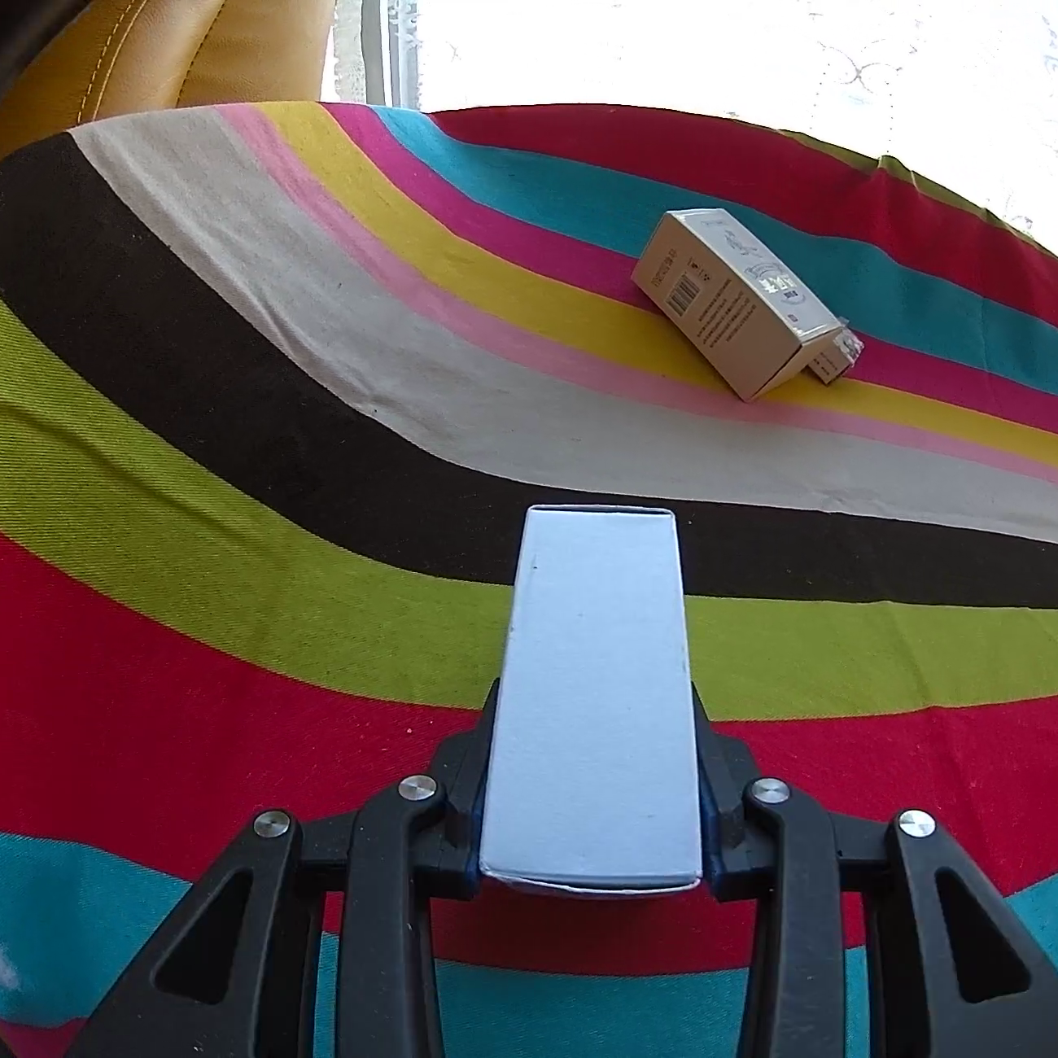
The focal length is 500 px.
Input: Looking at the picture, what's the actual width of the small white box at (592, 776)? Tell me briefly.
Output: 0.035 m
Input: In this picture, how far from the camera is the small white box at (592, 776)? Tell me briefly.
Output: It's 0.077 m away.
